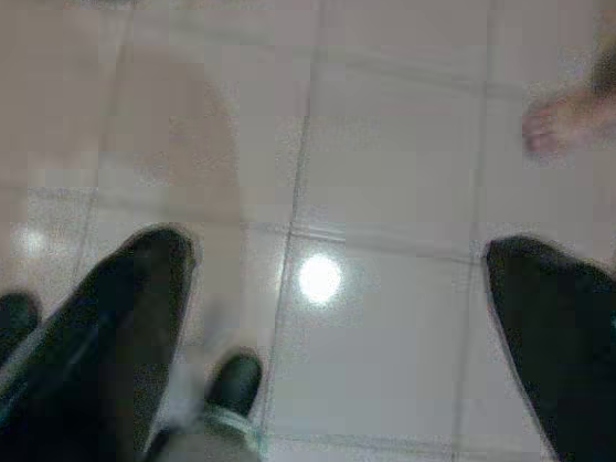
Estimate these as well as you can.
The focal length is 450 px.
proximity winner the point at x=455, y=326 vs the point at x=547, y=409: the point at x=547, y=409
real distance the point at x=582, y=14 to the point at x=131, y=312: 38.8 inches
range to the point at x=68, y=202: 25.7 inches
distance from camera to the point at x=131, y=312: 2.6 inches
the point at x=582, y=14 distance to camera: 31.7 inches
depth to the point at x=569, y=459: 2.9 inches
